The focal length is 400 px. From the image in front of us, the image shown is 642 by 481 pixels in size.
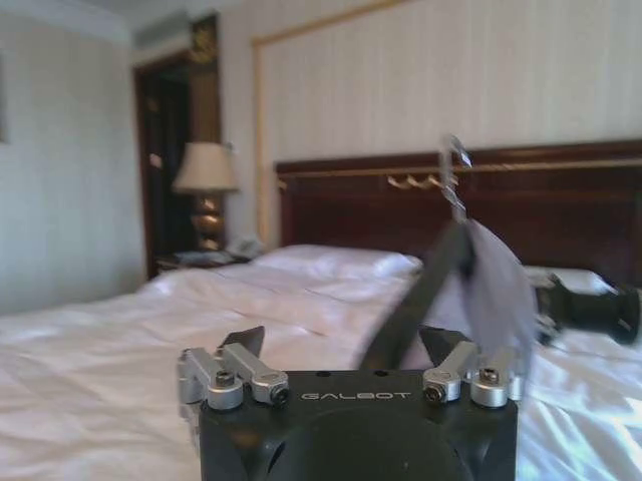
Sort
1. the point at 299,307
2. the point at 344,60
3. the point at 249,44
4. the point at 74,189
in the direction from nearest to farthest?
the point at 299,307
the point at 344,60
the point at 249,44
the point at 74,189

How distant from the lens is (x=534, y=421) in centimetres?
70.9

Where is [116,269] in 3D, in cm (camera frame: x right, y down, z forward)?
(-186.8, 21.2, 357.7)

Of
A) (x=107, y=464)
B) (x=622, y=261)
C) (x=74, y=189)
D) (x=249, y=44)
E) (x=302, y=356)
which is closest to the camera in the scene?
(x=107, y=464)

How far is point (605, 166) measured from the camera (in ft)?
5.13

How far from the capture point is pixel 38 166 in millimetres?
3025

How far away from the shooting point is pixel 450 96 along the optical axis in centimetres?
193.8

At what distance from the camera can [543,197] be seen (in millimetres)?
1706

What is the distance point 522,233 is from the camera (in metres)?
1.78

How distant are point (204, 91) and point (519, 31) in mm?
2147

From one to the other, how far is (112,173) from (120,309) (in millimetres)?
2472

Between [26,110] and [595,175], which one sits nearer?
[595,175]

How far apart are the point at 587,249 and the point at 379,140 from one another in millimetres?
1131

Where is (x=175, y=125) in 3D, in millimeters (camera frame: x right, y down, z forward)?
(-1389, -1133, 3713)

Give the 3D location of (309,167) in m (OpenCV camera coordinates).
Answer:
(-0.078, -0.473, 2.403)

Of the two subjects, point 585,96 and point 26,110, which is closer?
point 585,96

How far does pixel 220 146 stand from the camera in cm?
264.2

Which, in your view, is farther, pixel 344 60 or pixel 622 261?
pixel 344 60

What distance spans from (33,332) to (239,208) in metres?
1.82

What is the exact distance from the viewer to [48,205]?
310.1 centimetres

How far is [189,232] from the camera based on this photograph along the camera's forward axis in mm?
3893

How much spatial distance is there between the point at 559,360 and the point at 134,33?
154.71 inches

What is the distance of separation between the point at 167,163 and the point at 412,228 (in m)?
2.63
